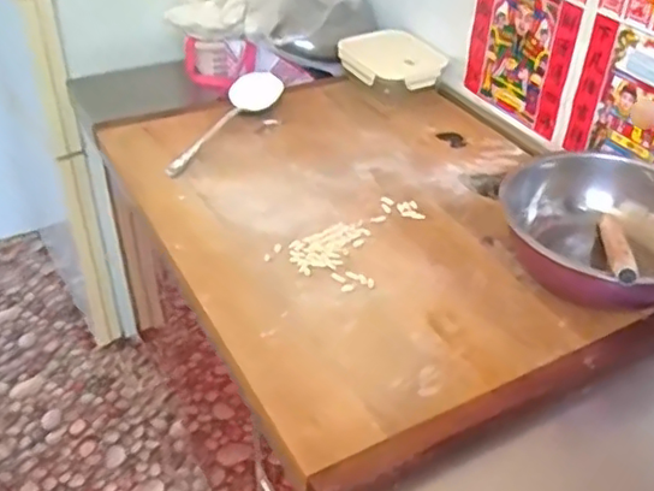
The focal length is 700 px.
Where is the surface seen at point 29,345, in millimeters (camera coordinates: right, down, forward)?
(-854, 289, 2054)

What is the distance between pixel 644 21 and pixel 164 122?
0.784m

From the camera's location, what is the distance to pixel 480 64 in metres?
1.238

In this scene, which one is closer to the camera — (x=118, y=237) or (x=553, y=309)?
(x=553, y=309)

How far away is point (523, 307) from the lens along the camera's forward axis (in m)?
0.835

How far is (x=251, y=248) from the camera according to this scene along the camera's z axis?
915mm

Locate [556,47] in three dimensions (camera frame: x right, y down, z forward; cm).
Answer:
(35.7, -30.9, 106.7)

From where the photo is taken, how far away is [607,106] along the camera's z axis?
100.2 cm

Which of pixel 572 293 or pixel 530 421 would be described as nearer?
pixel 530 421

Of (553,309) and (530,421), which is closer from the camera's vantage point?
(530,421)

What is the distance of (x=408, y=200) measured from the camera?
103.0cm

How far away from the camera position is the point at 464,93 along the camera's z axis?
128.2 centimetres

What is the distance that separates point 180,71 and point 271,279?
85.2 centimetres

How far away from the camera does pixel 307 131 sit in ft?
3.928

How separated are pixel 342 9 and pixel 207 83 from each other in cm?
33.9

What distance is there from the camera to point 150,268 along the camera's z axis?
77.70 inches

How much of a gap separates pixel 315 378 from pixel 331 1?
35.61 inches

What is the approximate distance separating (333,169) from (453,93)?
336mm

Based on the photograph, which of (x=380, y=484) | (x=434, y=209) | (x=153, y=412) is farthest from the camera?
(x=153, y=412)

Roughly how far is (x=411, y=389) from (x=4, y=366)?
162.5 centimetres

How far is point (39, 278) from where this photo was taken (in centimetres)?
230.6

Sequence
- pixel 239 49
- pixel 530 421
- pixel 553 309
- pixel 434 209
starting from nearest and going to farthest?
pixel 530 421 < pixel 553 309 < pixel 434 209 < pixel 239 49

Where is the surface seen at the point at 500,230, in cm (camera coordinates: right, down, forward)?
(24.1, -2.1, 95.3)
